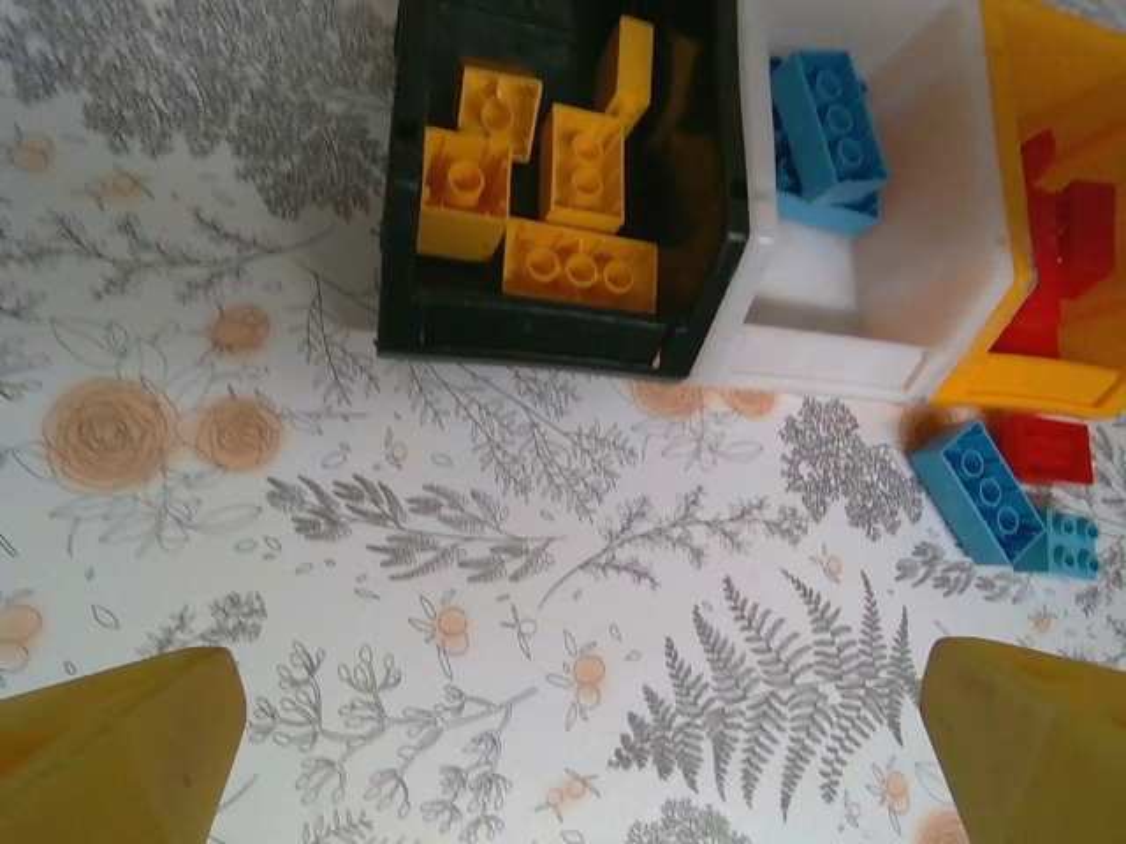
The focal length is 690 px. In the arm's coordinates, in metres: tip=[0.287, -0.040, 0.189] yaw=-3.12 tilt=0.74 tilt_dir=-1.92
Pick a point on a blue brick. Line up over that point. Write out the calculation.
Blue brick: pixel (963, 470)
Going straight down, the gripper lands at: (430, 618)
Gap right in the picture ≈ 0.236 m
Gap up in the picture ≈ 0.060 m
Picture right, in the arm's axes = (cos(yaw), sin(yaw)) = (cos(-3.12), sin(-3.12)) = (-1.000, -0.022)
Picture up, in the arm's axes = (-sin(yaw), cos(yaw)) = (0.022, -1.000)
Move = gap right · picture right + gap up · picture up = 0.236 · (-1.000, -0.022) + 0.060 · (0.022, -1.000) = (-0.235, -0.065) m
New position = tip + move = (0.287, -0.040) + (-0.235, -0.065) = (0.052, -0.105) m
Length of the move = √((-0.235)² + (-0.065)²) = 0.244 m
Lined up before moving (within 0.02 m)? 0.244 ≥ 0.02, so no
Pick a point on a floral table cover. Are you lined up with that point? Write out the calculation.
Floral table cover: pixel (525, 605)
Going straight down, the gripper lands at: (430, 618)
Gap right in the picture ≈ 0.036 m
Gap up in the picture ≈ 0.003 m
Picture right, in the arm's axes = (cos(yaw), sin(yaw)) = (cos(-3.12), sin(-3.12)) = (-1.000, -0.022)
Picture up, in the arm's axes = (-sin(yaw), cos(yaw)) = (0.022, -1.000)
Move = gap right · picture right + gap up · picture up = 0.036 · (-1.000, -0.022) + 0.003 · (0.022, -1.000) = (-0.036, -0.004) m
New position = tip + move = (0.287, -0.040) + (-0.036, -0.004) = (0.251, -0.044) m
Length of the move = √((-0.036)² + (-0.004)²) = 0.036 m
Lined up (within 0.02 m)? 0.036 ≥ 0.02, so no
